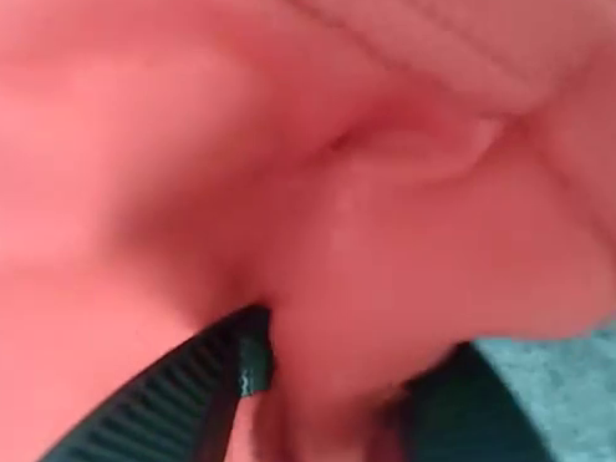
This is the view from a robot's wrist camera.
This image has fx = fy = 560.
(1) what is distance of pixel 168,181 to the camera
Solution: approx. 11.7 centimetres
(2) What's the camera depth reading for pixel 77,350?
Solution: approx. 13.3 centimetres
(3) I'm trying to tell which is farther from the camera, pixel 31,395 or pixel 10,30.
Solution: pixel 31,395
(4) Find the real distance, not the image one, between pixel 194,384 and pixel 207,450.
Solution: approx. 1.2 centimetres
(5) Given 23 centimetres, is pixel 400,137 nearer the camera than that?
Solution: yes
(6) Looking at this photo, what's the depth of pixel 207,450?
Solution: approx. 9.5 centimetres
